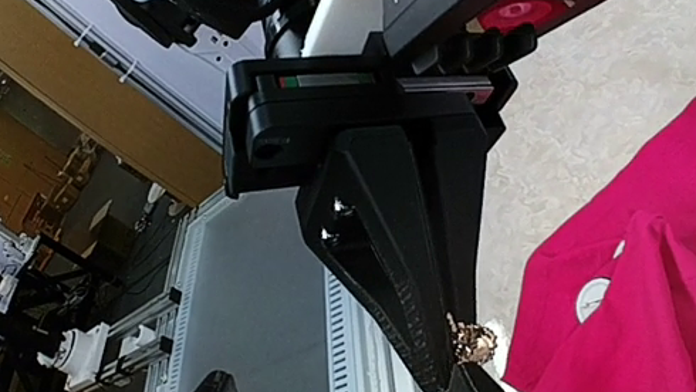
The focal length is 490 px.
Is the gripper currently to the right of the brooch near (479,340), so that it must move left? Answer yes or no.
no
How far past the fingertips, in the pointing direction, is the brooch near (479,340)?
~2.8cm
